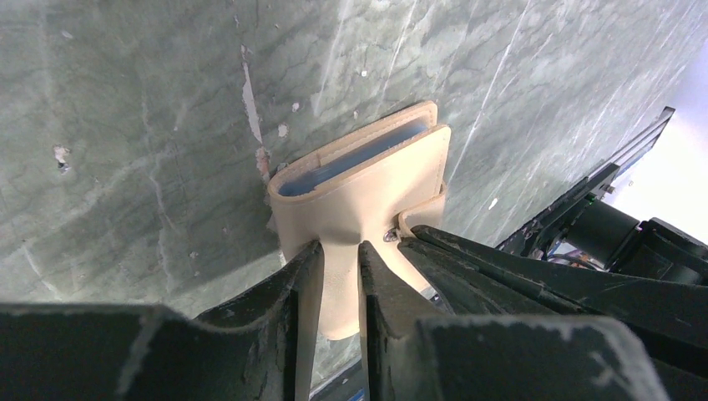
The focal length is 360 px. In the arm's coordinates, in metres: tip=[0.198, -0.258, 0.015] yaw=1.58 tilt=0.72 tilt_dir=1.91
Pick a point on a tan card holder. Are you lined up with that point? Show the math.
Tan card holder: pixel (381, 198)
Going straight down, the gripper lands at: (338, 245)
Offset right in the image ≈ 0.021 m
Offset up in the image ≈ 0.015 m
Image right, in the arm's axes = (cos(yaw), sin(yaw)) = (cos(1.58), sin(1.58)) = (-0.009, 1.000)
Image up, in the arm's axes = (-sin(yaw), cos(yaw)) = (-1.000, -0.009)
Move = offset right * image right + offset up * image up = 0.021 * (-0.009, 1.000) + 0.015 * (-1.000, -0.009) = (-0.015, 0.021) m
Goal = tip + move = (0.198, -0.258) + (-0.015, 0.021) = (0.183, -0.237) m
Length of the move = sqrt((-0.015)^2 + 0.021^2) = 0.026 m
Lined up (within 0.02 m)? 0.026 >= 0.02, so no
